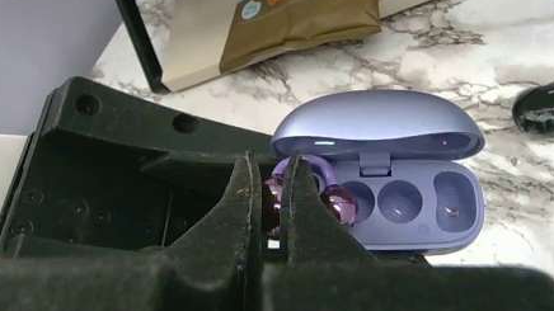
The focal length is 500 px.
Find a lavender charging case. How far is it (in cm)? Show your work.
Position in the image: (393, 144)
Endpoints: (378, 90), (378, 249)
Span in pixels = 249 − 90 = 159 px
True span ≈ 4.7 cm
Depth = focal length × true span ÷ span in pixels = 500 × 4.7 ÷ 159 = 14.8 cm
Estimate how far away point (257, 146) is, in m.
0.173
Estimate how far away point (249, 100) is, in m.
0.560
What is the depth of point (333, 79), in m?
0.518
